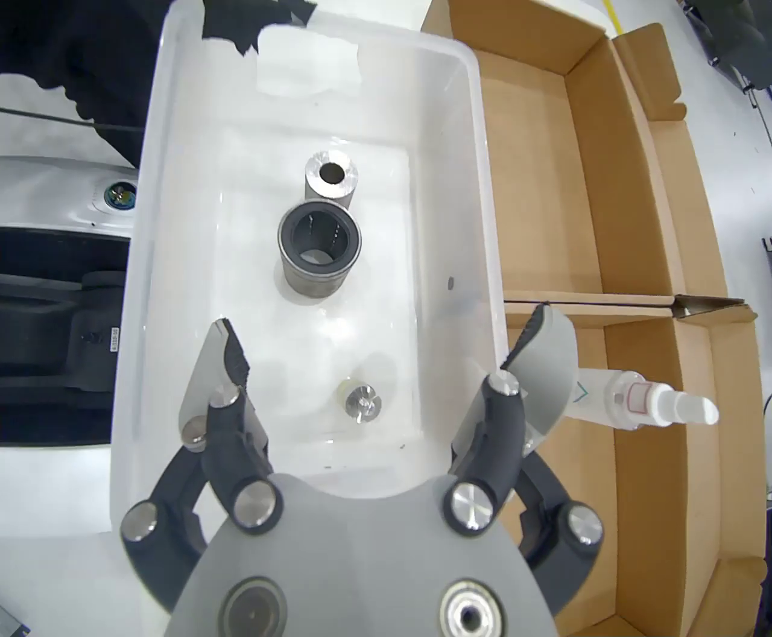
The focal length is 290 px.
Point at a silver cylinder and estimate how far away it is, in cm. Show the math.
Location: (330, 171)
Opposite edges: (305, 170), (357, 182)
Span in pixels = sqrt((357 - 305)**2 + (182 - 170)**2) = 53 px
True span ~ 3.8 cm
Distance from the camera = focal length * true span / span in pixels = 290 * 3.8 / 53 = 20.8 cm
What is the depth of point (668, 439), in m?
0.243
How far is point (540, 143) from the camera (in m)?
0.323
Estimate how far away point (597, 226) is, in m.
0.316
